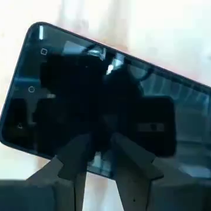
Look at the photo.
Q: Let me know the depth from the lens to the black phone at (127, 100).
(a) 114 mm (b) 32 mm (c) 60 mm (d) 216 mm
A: a
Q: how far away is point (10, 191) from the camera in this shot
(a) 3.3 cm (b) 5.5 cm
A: a
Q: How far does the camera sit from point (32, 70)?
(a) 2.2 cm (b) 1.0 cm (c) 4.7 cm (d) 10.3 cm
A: d
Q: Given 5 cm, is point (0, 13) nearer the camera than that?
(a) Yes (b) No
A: b
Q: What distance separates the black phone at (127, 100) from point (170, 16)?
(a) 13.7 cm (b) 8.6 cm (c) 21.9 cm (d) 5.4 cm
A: d
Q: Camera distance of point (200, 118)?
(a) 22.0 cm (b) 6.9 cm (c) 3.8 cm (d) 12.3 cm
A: d
